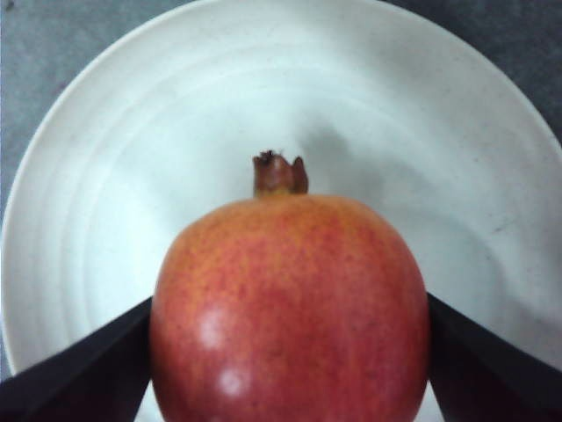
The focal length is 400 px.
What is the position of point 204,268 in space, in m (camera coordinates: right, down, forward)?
(-0.018, 0.013, 0.087)

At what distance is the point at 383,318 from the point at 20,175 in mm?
131

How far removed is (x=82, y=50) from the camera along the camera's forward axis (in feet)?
0.516

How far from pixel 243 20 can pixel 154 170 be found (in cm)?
6.3

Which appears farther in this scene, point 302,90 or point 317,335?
point 302,90

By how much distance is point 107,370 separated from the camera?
0.079m

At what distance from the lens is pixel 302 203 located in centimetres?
9.5

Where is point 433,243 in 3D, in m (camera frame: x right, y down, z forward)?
(0.052, 0.012, 0.142)

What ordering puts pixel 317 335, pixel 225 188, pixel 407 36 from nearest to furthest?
1. pixel 317 335
2. pixel 407 36
3. pixel 225 188

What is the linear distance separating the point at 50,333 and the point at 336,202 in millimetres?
125

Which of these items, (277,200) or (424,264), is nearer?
(277,200)

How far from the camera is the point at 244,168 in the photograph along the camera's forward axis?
0.493 feet

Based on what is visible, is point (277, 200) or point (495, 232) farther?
point (495, 232)

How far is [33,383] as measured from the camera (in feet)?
0.229

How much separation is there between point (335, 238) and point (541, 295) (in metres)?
0.095

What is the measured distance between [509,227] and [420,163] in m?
0.038

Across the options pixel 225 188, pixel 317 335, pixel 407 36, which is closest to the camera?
pixel 317 335

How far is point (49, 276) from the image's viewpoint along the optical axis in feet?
0.494

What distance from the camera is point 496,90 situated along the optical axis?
0.125 m

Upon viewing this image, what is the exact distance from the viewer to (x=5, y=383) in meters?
0.070

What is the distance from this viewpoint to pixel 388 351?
0.084 metres

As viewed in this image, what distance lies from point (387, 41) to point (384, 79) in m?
0.013

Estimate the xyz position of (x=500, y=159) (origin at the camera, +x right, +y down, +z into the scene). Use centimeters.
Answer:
(7.1, -1.7, 13.4)
